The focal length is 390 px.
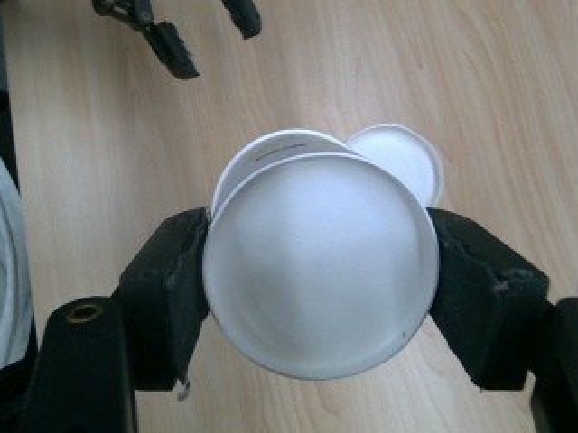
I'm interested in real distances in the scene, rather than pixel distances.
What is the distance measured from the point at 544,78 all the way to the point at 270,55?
26.9 cm

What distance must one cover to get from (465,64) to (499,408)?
0.32m

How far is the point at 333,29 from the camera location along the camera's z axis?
39.4cm

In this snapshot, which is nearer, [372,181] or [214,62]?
[372,181]

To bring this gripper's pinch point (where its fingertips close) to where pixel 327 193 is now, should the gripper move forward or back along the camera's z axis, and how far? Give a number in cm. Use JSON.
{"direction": "back", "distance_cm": 2.8}

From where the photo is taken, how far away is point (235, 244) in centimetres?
8.5

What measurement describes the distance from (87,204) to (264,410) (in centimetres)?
25.0

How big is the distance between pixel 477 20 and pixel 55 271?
0.48 m

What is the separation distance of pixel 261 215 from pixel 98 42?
1.325ft

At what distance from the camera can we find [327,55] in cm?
39.0

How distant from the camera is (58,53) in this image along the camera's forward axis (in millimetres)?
394

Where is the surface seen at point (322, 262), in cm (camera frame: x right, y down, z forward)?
(0.7, 1.0, 8.7)

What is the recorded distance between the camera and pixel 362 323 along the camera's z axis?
3.50 inches

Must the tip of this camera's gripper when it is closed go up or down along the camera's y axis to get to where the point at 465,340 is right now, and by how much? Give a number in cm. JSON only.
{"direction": "down", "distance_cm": 1.7}

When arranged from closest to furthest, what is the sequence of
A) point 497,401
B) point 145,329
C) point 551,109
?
point 145,329
point 497,401
point 551,109

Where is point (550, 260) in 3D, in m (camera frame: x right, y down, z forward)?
(0.236, 0.040, 0.357)

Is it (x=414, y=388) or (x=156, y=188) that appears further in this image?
(x=156, y=188)

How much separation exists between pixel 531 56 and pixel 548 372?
0.42m

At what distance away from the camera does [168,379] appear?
0.07 metres

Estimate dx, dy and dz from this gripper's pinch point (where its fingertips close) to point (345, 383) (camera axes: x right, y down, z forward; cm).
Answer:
(4.3, 13.8, 23.0)

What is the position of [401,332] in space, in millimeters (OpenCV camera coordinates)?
(26, 26, 89)

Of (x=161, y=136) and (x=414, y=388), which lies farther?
(x=161, y=136)

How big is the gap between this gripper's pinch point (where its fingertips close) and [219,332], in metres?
0.27

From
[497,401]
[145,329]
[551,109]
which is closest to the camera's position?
[145,329]

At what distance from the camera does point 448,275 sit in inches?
3.34

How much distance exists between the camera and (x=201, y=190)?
0.37 metres

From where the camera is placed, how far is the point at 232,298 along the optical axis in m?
0.09
